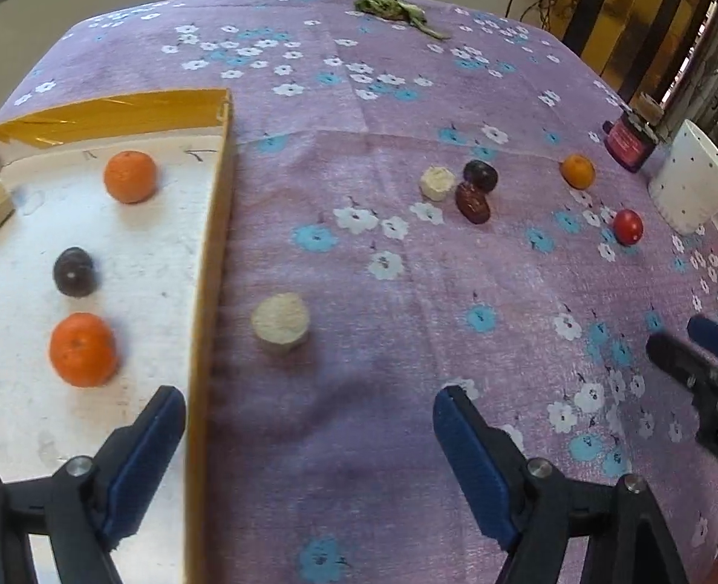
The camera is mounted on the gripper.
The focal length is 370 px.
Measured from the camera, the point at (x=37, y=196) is 19 centimeters away.
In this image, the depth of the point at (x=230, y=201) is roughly 21 centimeters.
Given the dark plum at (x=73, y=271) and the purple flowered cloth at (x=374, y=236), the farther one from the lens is the purple flowered cloth.
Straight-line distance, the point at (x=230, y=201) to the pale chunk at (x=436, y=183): 13 centimeters.
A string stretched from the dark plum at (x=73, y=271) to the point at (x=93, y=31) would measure 46 centimeters.
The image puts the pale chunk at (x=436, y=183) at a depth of 23 centimeters.
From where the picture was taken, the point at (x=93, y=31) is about 33 centimeters away.
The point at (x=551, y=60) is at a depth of 47 centimeters.
